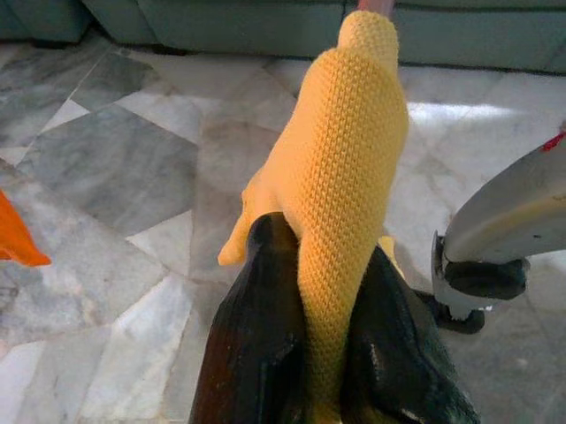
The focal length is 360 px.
- Give me the direct distance from pixel column 547, row 266 to pixel column 162, row 81. (in centimetres) Use a full sentence.
- The vector from pixel column 547, row 266 to pixel column 162, row 81 has a length of 114 cm.
- Need to know if pixel column 182, row 220 is further from the camera than pixel column 370, row 198. Reply YES or NO.
- YES
- Of pixel column 533, row 331 and pixel column 447, row 205, which one is farther from the camera? Use a full sentence.
- Of pixel column 447, row 205 and pixel column 533, row 331, the one with the larger depth is pixel column 447, row 205.
- How much distance separates the camera from pixel column 547, row 266 in centimetres? Use a full sentence.
- The camera sees pixel column 547, row 266 at a depth of 75 cm.
- Of pixel column 162, row 81 and pixel column 413, row 215, which one is farther from the camera? Use a full sentence.
- In this photo, of pixel column 413, row 215 and pixel column 162, row 81, the more distant one is pixel column 162, row 81.
